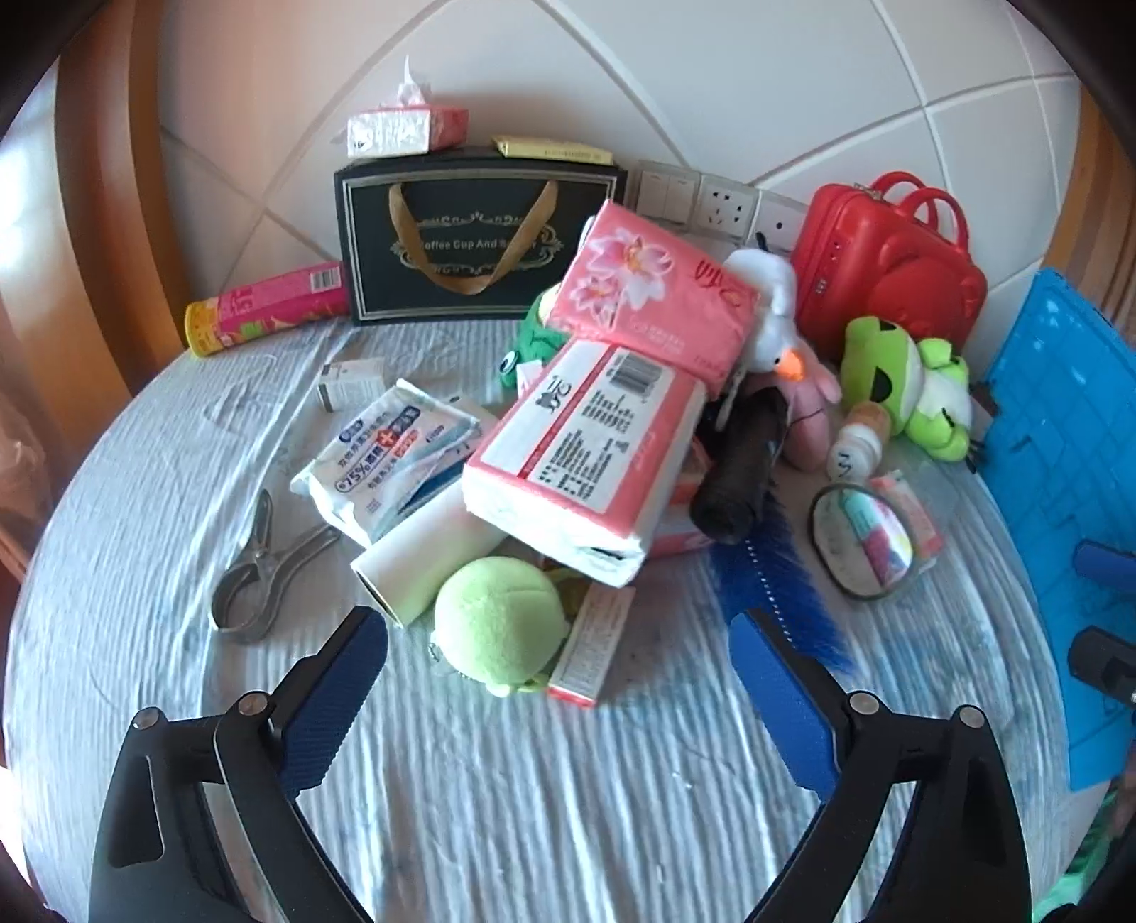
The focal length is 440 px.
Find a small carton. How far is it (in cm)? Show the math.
Pixel: (593, 652)
Opposite edges: (570, 633), (615, 651)
Apparent span = √((615 - 570)² + (651 - 633)²) = 48 px
Real span ≈ 2.6 cm
Depth = focal length × real span / apparent span = 440 × 2.6 / 48 = 23.8 cm
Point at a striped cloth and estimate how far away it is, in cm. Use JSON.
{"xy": [496, 794], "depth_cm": 18.1}
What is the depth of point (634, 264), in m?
0.23
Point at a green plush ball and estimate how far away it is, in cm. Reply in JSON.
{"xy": [496, 625], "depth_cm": 19.5}
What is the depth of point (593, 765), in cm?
19.6
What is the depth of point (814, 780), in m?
0.06
